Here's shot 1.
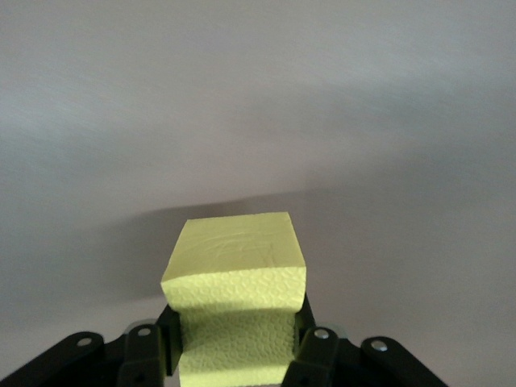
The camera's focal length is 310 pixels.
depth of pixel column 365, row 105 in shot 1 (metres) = 0.231
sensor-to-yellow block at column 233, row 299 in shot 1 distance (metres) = 0.130
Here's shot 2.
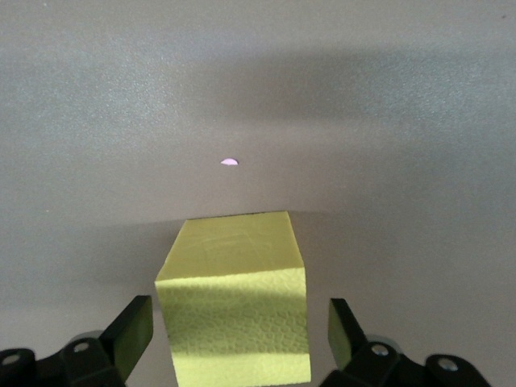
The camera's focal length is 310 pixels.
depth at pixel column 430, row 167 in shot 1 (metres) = 0.250
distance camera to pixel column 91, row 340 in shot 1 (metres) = 0.107
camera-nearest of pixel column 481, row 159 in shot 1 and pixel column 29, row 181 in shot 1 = pixel column 29, row 181 in shot 1
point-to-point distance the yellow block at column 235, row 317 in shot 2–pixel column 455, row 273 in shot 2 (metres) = 0.154
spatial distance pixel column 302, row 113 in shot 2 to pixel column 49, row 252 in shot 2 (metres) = 0.170
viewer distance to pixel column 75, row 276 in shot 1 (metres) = 0.236
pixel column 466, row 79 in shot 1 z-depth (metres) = 0.235
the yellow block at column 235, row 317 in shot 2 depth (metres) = 0.129
